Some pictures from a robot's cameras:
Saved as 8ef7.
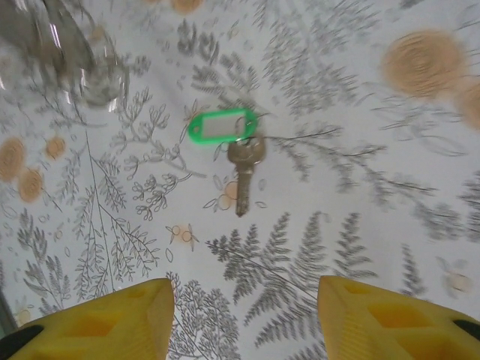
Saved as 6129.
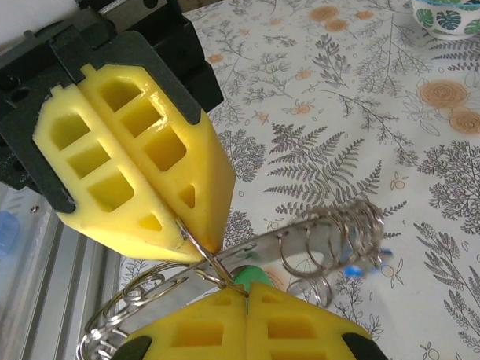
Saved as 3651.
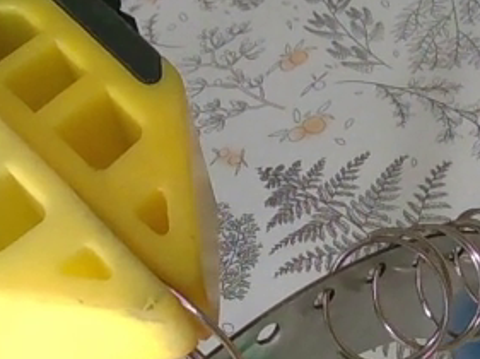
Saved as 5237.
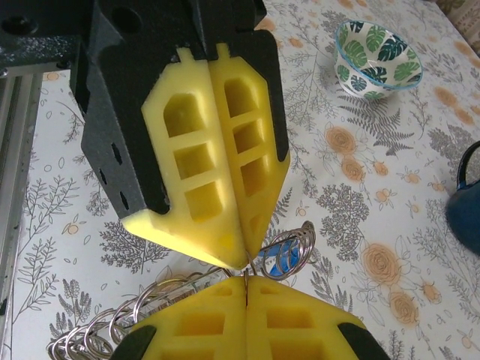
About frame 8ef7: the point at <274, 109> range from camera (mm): 186
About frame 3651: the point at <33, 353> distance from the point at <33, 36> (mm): 49
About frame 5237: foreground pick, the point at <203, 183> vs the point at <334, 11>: point at <203, 183>
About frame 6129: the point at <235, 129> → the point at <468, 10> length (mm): 242
